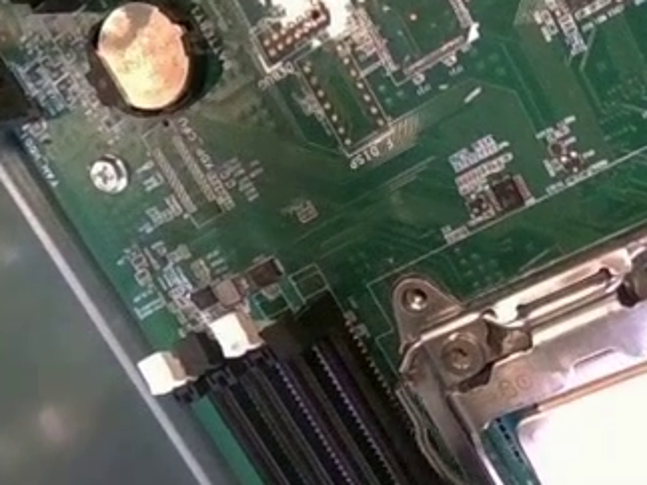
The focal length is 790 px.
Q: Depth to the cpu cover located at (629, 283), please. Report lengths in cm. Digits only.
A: 13.4
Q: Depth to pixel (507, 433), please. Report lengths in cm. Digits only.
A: 15.2
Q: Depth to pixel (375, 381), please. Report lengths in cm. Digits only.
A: 16.2
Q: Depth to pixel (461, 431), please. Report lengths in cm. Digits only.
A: 15.5
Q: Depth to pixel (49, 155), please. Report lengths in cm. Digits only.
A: 17.6
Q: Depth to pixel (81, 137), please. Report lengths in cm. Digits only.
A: 17.2
